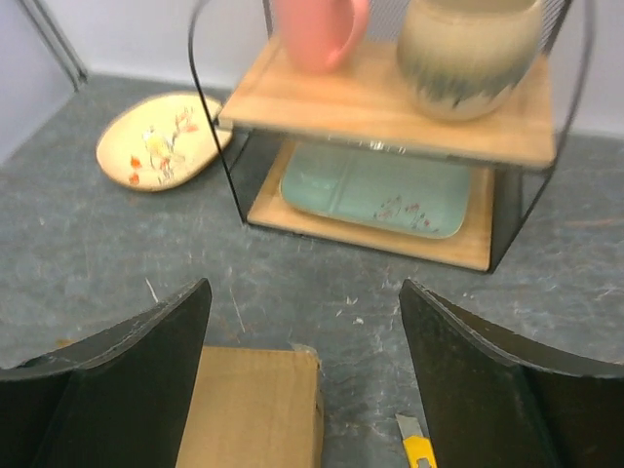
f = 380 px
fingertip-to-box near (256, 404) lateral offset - left 3.4 centimetres
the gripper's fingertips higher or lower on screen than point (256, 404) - higher
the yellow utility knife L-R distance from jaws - right 9.6 centimetres
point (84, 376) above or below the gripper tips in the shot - below
